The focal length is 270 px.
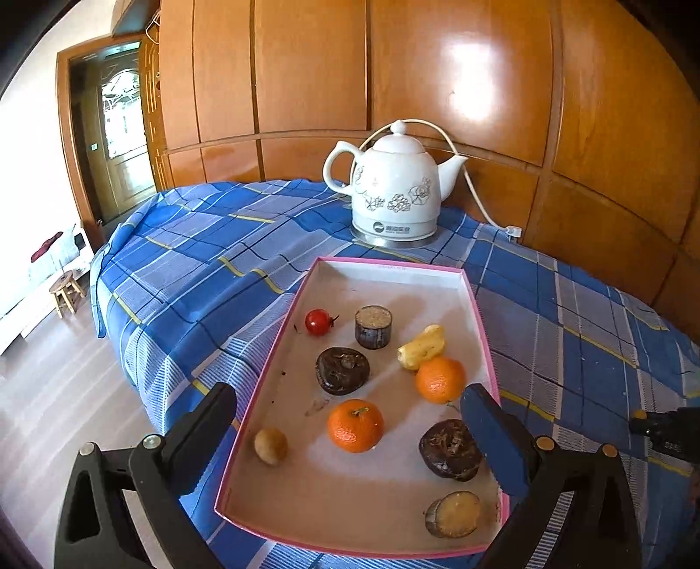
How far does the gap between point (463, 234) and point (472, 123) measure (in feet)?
0.737

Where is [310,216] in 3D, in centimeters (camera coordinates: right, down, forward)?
(-6.9, -16.1, 47.0)

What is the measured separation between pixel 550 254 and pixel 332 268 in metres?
0.455

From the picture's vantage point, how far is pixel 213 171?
855 millimetres

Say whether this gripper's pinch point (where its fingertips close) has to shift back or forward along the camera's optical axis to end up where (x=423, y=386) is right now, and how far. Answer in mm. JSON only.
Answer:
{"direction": "forward", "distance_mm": 63}

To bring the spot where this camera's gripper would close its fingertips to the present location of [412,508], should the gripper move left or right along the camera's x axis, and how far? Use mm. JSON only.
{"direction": "right", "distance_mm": 44}

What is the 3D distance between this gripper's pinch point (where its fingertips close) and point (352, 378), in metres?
0.079

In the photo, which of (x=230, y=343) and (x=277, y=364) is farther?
(x=230, y=343)

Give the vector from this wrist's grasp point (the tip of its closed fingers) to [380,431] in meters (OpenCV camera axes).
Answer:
(0.022, 0.050, 0.036)

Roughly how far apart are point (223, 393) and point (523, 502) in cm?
10.6

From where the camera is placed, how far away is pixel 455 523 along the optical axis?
0.370 feet

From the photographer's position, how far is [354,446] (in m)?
0.159

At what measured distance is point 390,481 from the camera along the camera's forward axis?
158 millimetres

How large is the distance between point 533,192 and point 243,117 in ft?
2.654

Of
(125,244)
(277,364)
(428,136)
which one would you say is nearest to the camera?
(277,364)

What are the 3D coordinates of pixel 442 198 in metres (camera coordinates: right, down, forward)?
(0.150, -0.170, 0.385)

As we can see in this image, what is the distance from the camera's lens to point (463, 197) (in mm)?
488

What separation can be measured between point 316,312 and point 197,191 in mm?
688

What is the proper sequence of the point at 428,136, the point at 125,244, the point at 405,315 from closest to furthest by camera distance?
the point at 405,315 → the point at 428,136 → the point at 125,244

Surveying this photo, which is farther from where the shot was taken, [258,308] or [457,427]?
[258,308]

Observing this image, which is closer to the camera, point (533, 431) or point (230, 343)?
point (533, 431)

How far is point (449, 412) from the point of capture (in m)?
0.198

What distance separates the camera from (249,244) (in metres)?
0.401

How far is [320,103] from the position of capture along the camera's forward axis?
512 millimetres

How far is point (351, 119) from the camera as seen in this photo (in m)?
0.505

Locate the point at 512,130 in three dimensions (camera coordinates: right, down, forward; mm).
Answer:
(300, -320, 346)

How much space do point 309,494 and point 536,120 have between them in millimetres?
609
